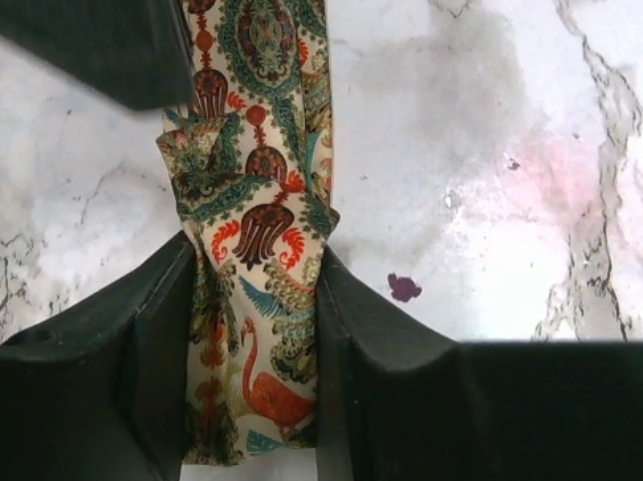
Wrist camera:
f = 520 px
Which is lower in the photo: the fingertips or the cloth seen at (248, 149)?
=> the fingertips
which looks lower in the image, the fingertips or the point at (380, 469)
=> the point at (380, 469)
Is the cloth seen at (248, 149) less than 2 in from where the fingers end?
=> yes
